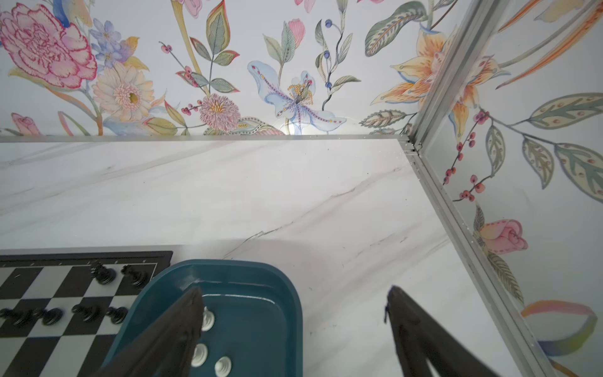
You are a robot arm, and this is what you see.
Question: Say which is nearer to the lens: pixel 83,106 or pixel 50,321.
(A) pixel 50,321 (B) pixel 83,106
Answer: A

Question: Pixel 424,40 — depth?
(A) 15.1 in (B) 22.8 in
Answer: A

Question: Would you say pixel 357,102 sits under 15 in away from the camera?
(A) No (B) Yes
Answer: A

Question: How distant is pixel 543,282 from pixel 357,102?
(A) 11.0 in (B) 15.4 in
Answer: B

